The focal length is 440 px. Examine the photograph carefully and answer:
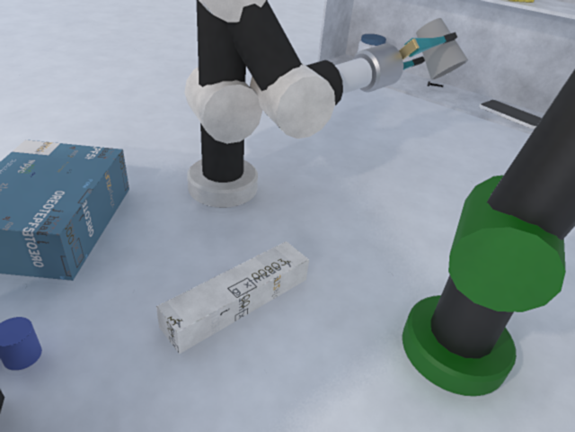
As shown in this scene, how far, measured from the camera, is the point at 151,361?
486mm

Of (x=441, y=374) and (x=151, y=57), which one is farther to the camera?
(x=151, y=57)

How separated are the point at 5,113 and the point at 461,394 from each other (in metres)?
0.982

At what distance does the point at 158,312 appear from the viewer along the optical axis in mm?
502

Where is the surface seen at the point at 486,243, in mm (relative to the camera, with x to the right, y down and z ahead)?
(172, 24, 383)

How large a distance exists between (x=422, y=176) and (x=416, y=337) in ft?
1.416

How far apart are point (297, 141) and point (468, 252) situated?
1.919 feet

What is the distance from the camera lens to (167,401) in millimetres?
451

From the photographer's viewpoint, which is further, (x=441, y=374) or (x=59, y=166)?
(x=59, y=166)

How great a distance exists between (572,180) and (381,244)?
0.356 meters

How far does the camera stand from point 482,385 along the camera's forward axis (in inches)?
18.43

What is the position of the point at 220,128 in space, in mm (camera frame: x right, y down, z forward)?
(-97, -127, 641)

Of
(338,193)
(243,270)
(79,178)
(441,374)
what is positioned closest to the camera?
(441,374)

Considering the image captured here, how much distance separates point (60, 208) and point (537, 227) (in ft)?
1.755

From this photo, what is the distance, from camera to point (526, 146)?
0.370 m

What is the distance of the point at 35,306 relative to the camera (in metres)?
0.533

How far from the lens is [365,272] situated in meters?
0.628

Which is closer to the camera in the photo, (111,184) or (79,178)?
(79,178)

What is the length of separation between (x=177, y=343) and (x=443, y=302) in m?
0.294

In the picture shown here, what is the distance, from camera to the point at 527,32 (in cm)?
110.2

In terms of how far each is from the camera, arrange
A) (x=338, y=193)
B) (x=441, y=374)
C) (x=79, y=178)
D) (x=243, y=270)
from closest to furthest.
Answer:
(x=441, y=374) < (x=243, y=270) < (x=79, y=178) < (x=338, y=193)

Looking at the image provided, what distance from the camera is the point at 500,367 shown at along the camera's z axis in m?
0.475

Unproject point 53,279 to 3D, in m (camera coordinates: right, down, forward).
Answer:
(-0.301, 0.082, 0.570)
